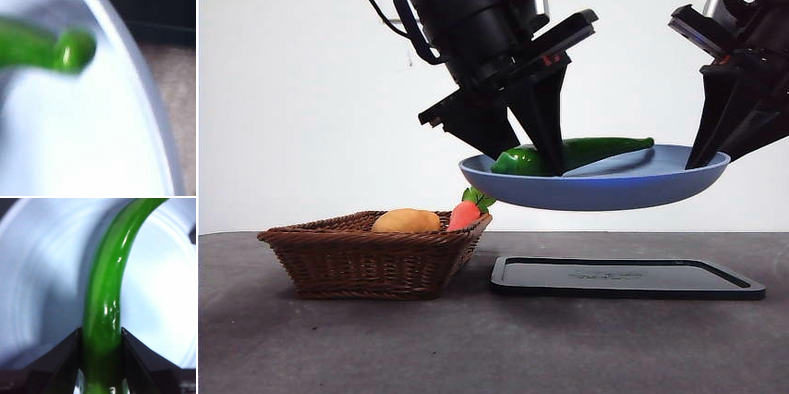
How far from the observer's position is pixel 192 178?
0.256 m

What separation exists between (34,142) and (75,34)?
0.057 metres

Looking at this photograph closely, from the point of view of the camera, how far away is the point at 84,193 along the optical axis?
0.171m

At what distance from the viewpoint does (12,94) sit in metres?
0.191

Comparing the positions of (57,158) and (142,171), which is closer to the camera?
(142,171)

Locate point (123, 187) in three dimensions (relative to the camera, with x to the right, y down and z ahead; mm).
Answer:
(8, 31, 154)

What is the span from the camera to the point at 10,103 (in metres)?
0.193

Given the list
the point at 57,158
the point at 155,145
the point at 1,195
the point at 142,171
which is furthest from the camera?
the point at 1,195

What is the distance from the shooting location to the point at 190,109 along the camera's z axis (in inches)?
10.12

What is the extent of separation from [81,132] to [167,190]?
6.5 cm

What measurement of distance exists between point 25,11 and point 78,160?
0.058m

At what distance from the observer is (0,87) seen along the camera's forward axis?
194 millimetres

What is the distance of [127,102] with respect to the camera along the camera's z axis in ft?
0.472

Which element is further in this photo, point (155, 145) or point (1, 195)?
point (1, 195)

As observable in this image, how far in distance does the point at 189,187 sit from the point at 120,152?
11.9 centimetres

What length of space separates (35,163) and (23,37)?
0.183 feet

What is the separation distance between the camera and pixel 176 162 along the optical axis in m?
0.110

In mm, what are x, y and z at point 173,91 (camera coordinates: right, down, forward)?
(45, -4, 265)

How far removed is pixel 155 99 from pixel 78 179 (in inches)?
2.92

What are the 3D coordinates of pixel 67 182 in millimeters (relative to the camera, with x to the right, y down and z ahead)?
(-12, 33, 177)

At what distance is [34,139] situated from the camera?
7.36 inches

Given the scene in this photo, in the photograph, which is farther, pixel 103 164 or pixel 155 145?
pixel 103 164

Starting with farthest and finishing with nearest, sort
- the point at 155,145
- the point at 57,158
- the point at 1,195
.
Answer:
1. the point at 1,195
2. the point at 57,158
3. the point at 155,145
